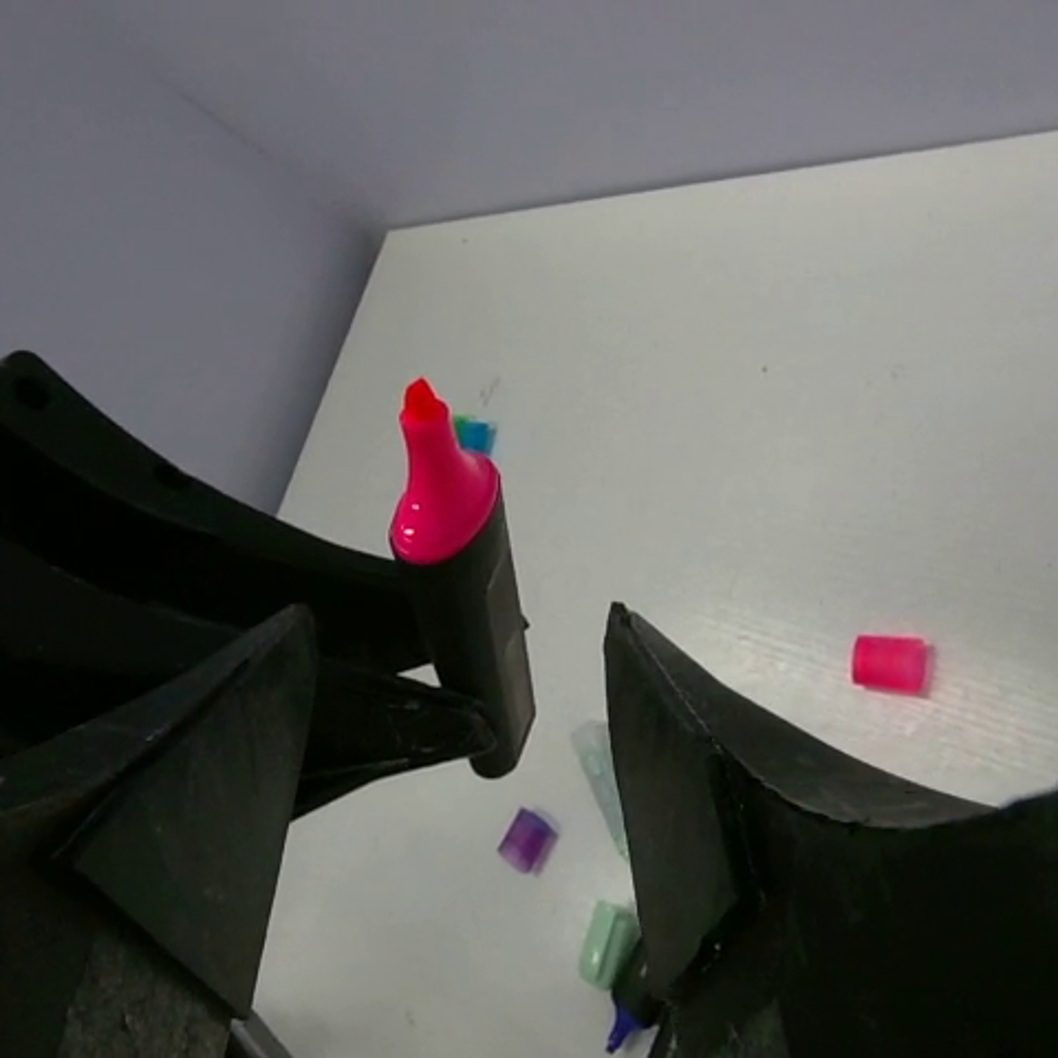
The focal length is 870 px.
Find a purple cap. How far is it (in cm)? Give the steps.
Position in the image: (525, 847)
Edges: (514, 868), (542, 817)
Span in pixels = √((542 - 514)² + (868 - 817)²) = 58 px
Actual span ≈ 3.5 cm
Depth = focal length × actual span / span in pixels = 870 × 3.5 / 58 = 52.5 cm
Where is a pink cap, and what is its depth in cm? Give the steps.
Position in the image: (889, 662)
Edges: (889, 690), (892, 637)
Span in pixels = √((892 - 889)² + (690 - 637)²) = 53 px
Actual span ≈ 2.6 cm
Depth = focal length × actual span / span in pixels = 870 × 2.6 / 53 = 42.7 cm
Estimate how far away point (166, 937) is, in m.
0.082
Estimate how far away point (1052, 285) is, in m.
0.438
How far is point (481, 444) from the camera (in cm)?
69.1
